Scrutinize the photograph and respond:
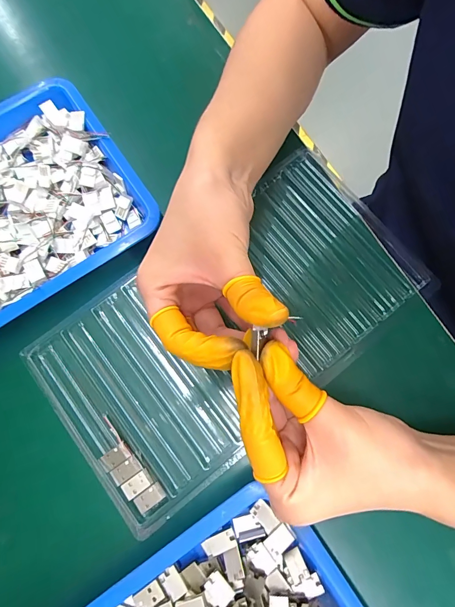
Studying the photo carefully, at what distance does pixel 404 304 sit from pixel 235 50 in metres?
0.237

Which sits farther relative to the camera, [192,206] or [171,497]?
[171,497]

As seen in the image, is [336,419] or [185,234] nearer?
[336,419]

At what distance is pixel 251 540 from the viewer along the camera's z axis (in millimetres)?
222

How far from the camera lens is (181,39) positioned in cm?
32.1

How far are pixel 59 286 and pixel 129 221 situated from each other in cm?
7.7

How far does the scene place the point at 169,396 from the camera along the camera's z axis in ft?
0.842

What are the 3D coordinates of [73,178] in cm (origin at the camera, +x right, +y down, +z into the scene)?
(-12.6, -10.3, 27.6)

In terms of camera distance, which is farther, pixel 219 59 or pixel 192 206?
pixel 219 59

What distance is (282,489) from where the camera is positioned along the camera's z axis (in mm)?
161

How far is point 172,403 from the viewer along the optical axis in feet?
0.838

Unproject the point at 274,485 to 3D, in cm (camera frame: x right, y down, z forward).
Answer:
(2.3, 8.8, 16.2)

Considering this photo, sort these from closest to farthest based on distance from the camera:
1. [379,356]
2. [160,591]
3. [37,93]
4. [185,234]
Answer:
[185,234] < [160,591] < [379,356] < [37,93]

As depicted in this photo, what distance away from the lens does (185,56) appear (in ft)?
1.037

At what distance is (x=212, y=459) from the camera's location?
242 millimetres

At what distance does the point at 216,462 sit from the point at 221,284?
0.138m

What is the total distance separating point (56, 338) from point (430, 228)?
1.014 ft

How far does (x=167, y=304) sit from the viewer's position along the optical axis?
0.622 ft

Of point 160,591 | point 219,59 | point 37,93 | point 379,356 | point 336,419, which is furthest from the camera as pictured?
point 219,59

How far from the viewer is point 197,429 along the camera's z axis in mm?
251

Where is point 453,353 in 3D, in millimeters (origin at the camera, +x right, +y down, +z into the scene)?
(174, 39, 258)

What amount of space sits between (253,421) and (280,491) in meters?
0.036

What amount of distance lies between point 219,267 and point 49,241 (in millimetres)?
166
